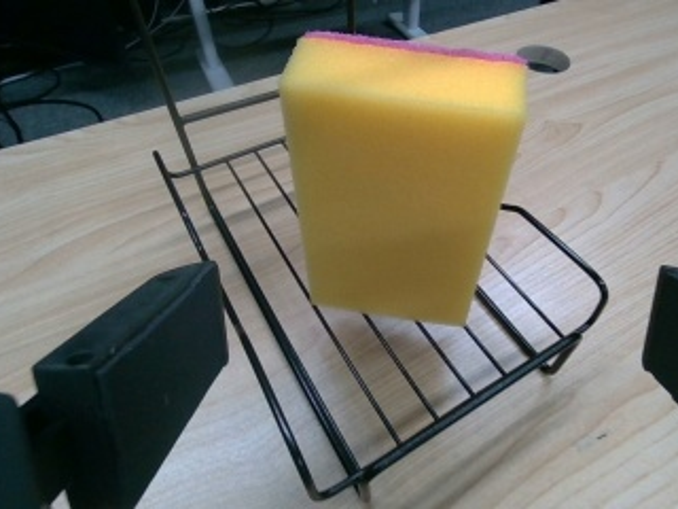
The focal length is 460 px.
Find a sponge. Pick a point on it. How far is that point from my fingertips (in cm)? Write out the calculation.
Where the fingertips would meet: pixel (429, 281), depth ≈ 11.2 cm
Sponge: pixel (405, 181), depth ≈ 14.4 cm
Forward = object depth - fingertip depth = 14.4 - 11.2 = 3.2 cm
Right of the fingertips ≈ -0.4 cm
Down from the fingertips ≈ -2.9 cm
Distance = √(forward² + right² + down²) = √(3.2² + (-0.4)² + (-2.9)²) = 4.3 cm
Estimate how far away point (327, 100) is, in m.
0.127
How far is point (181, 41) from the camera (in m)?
1.649
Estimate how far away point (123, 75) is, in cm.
149.0
